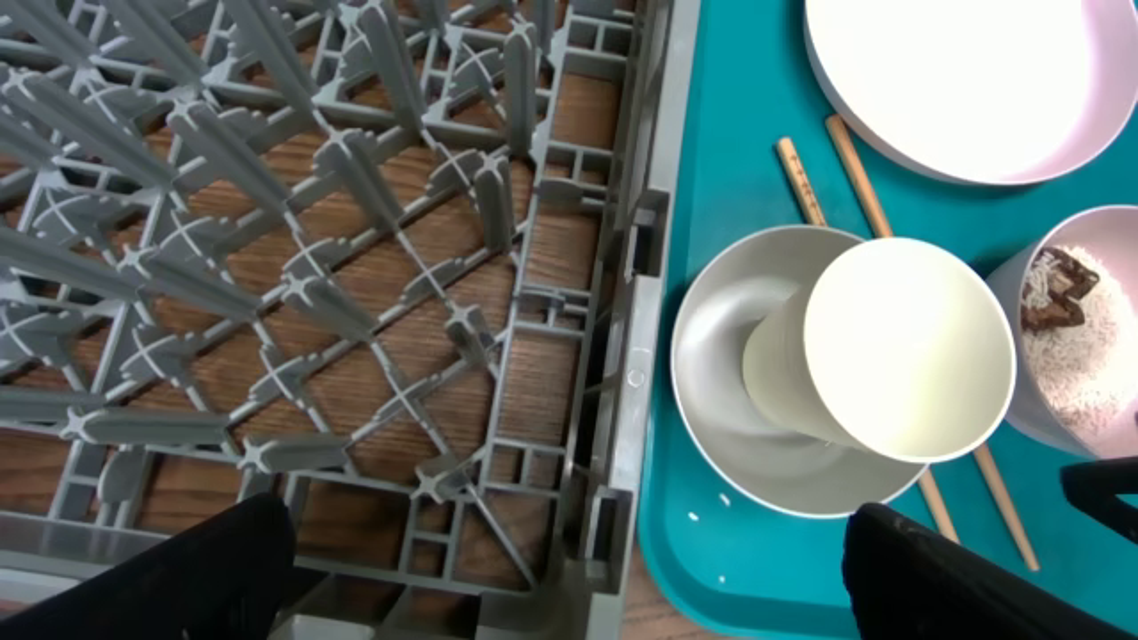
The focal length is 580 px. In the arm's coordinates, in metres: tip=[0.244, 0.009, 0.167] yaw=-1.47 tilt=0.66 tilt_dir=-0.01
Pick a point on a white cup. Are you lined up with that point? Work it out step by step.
White cup: pixel (907, 347)
Where the gripper would land if lowered vertically: (538, 472)
Error right in the image ≈ 0.126 m
Error up in the image ≈ 0.046 m
Image right, in the arm's axes = (cos(yaw), sin(yaw)) = (cos(-1.47), sin(-1.47)) = (0.101, -0.995)
Image up, in the arm's axes = (-sin(yaw), cos(yaw)) = (0.995, 0.101)
Move = error right * image right + error up * image up = 0.126 * (0.101, -0.995) + 0.046 * (0.995, 0.101) = (0.058, -0.121) m
Target = tip + move = (0.244, 0.009) + (0.058, -0.121) = (0.302, -0.112) m
Length of the move = sqrt(0.058^2 + (-0.121)^2) = 0.134 m
Lined up (within 0.02 m)? 0.134 >= 0.02, so no
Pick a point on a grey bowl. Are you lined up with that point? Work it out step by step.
Grey bowl: pixel (712, 347)
Where the gripper would land if lowered vertically: (538, 472)
Error right in the image ≈ 0.082 m
Error up in the image ≈ 0.058 m
Image right, in the arm's axes = (cos(yaw), sin(yaw)) = (cos(-1.47), sin(-1.47)) = (0.101, -0.995)
Image up, in the arm's axes = (-sin(yaw), cos(yaw)) = (0.995, 0.101)
Move = error right * image right + error up * image up = 0.082 * (0.101, -0.995) + 0.058 * (0.995, 0.101) = (0.066, -0.076) m
Target = tip + move = (0.244, 0.009) + (0.066, -0.076) = (0.310, -0.067) m
Length of the move = sqrt(0.066^2 + (-0.076)^2) = 0.101 m
Lined up (within 0.02 m)? 0.101 >= 0.02, so no
